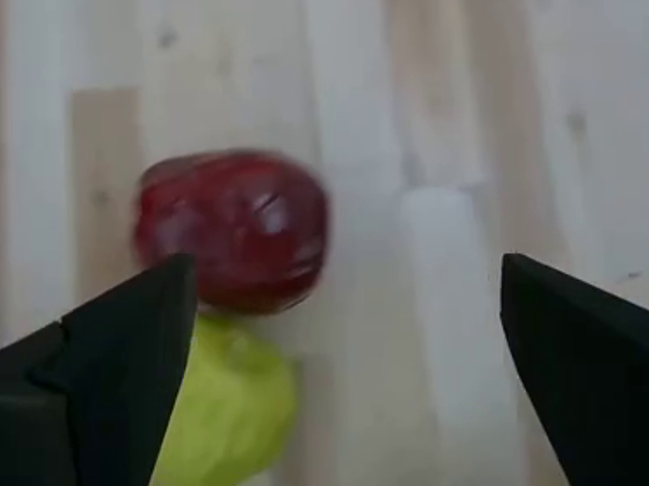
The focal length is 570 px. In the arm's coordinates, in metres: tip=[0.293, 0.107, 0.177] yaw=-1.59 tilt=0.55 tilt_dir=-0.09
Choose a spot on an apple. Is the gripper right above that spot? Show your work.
Apple: at (229, 231)
Spot straight below the gripper: (309, 282)
Gap right in the image ≈ -0.033 m
Gap up in the image ≈ 0.020 m
Image right, in the arm's axes = (cos(yaw), sin(yaw)) = (cos(-1.59), sin(-1.59)) = (-0.019, -1.000)
Image up, in the arm's axes = (-sin(yaw), cos(yaw)) = (1.000, -0.019)
Move = gap right × image right + gap up × image up = -0.033 × (-0.019, -1.000) + 0.020 × (1.000, -0.019) = (0.021, 0.033) m
Target = tip + move = (0.293, 0.107) + (0.021, 0.033) = (0.314, 0.140) m
Distance to move = √(0.021² + 0.033²) = 0.039 m
Lined up (within 0.02 m)? 0.039 ≥ 0.02, so no
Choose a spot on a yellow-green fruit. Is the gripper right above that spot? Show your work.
Yellow-green fruit: at (228, 407)
Spot straight below the gripper: (309, 282)
Gap right in the image ≈ -0.032 m
Gap up in the image ≈ -0.049 m
Image right, in the arm's axes = (cos(yaw), sin(yaw)) = (cos(-1.59), sin(-1.59)) = (-0.019, -1.000)
Image up, in the arm's axes = (-sin(yaw), cos(yaw)) = (1.000, -0.019)
Move = gap right × image right + gap up × image up = -0.032 × (-0.019, -1.000) + (-0.049) × (1.000, -0.019) = (-0.048, 0.033) m
Target = tip + move = (0.293, 0.107) + (-0.048, 0.033) = (0.245, 0.140) m
Distance to move = √((-0.048)² + 0.033²) = 0.058 m
Lined up (within 0.02 m)? 0.058 ≥ 0.02, so no
